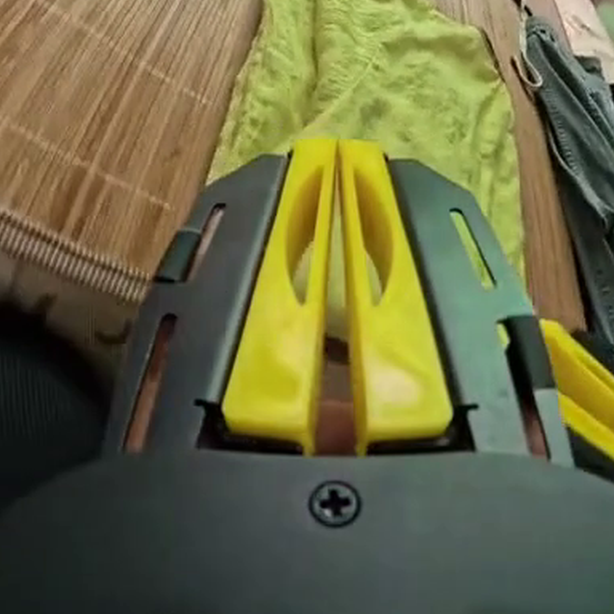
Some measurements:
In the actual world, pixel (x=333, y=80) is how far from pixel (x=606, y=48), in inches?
66.2 inches

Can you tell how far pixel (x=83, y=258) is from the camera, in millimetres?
204 millimetres

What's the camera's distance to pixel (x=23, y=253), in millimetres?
185 millimetres

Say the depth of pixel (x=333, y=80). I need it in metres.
0.300 metres

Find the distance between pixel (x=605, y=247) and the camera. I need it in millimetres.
606 millimetres

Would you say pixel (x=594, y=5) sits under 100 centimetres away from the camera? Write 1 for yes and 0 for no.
0

